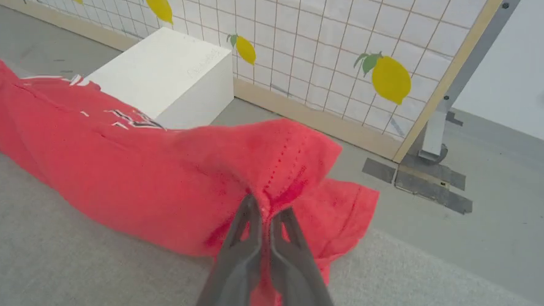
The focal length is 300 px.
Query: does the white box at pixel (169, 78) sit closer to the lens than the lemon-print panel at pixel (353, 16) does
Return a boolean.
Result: False
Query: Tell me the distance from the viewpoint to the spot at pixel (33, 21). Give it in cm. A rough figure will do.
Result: 109cm.
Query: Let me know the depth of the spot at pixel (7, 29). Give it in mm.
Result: 1055mm.
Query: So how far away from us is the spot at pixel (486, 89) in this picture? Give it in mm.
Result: 733mm.
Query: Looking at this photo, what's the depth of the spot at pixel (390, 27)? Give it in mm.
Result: 571mm.
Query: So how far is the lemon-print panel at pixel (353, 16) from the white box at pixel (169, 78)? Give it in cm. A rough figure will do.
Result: 40cm.
